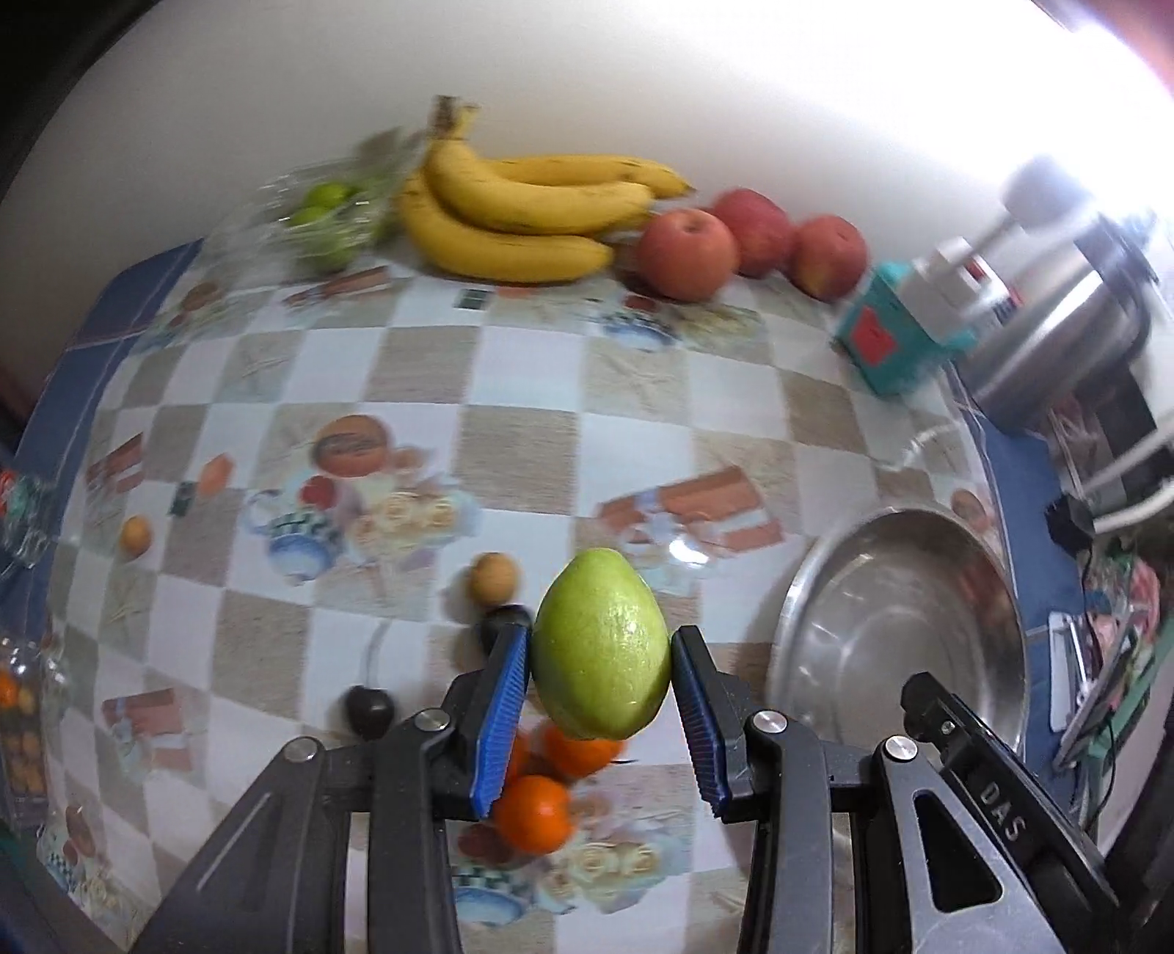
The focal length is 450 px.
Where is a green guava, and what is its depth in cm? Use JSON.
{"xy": [600, 654], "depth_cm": 10.2}
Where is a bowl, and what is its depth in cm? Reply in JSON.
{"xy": [903, 639], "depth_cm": 23.0}
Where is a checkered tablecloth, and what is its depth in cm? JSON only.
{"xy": [514, 441], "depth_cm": 24.4}
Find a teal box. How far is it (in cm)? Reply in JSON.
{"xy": [888, 338], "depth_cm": 26.5}
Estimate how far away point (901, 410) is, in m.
0.30
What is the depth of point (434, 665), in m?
0.20
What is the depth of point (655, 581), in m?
0.23
